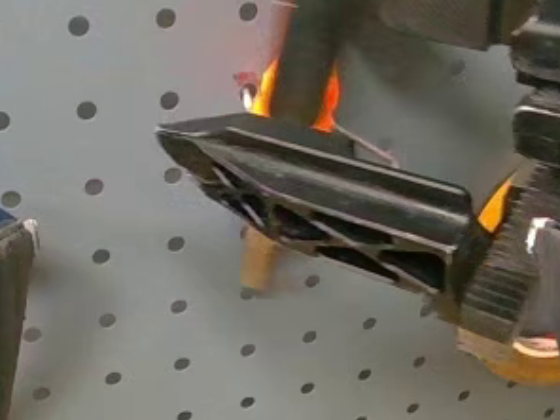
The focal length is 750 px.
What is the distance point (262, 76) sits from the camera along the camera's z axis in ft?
0.693

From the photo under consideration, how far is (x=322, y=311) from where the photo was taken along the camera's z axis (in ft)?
0.860

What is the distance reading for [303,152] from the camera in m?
0.156

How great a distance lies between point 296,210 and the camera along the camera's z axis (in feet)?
0.506

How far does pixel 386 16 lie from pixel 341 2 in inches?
0.55

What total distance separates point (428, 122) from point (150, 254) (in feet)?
0.316

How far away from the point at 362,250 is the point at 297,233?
0.75 inches

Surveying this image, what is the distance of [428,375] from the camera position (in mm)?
301

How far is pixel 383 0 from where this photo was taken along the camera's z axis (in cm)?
20.4

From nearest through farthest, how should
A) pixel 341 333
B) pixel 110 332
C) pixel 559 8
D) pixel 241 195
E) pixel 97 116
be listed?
1. pixel 559 8
2. pixel 241 195
3. pixel 97 116
4. pixel 110 332
5. pixel 341 333

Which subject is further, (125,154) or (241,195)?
(125,154)

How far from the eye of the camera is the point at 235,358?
0.845 ft

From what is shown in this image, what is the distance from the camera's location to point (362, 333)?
0.275 metres

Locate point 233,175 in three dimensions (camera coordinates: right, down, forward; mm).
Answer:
(-11, -8, 165)

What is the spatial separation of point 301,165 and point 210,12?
65 millimetres

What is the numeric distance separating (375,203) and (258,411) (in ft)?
0.506

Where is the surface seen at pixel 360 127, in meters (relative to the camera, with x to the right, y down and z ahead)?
(0.024, -0.025, 0.230)

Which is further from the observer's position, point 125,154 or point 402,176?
point 125,154

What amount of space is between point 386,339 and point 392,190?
0.149m

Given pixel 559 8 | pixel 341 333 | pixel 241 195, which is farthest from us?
pixel 341 333

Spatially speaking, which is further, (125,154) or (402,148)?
(402,148)

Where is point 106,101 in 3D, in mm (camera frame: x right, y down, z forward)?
(-47, -29, 197)

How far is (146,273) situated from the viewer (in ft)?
0.748
